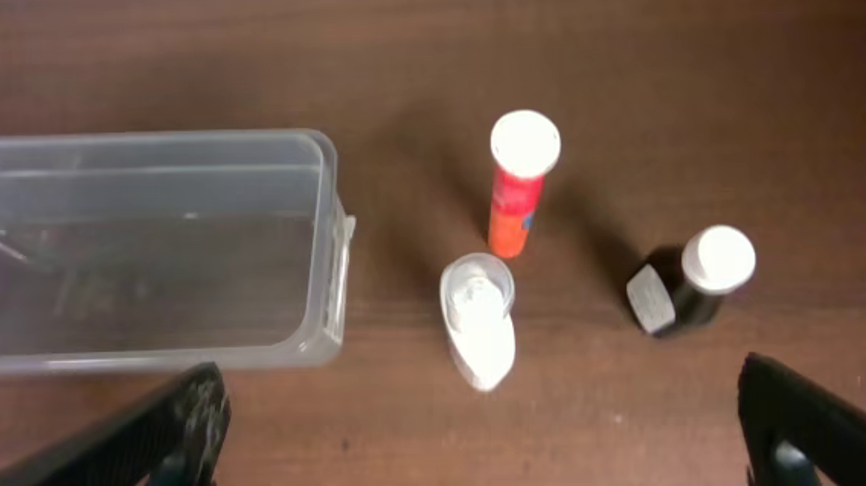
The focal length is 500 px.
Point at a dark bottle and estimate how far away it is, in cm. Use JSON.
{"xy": [691, 273], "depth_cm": 26.0}
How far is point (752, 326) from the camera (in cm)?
34.4
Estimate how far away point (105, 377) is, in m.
0.33
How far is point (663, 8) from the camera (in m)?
0.47
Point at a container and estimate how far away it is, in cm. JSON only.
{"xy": [166, 236], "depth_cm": 37.3}
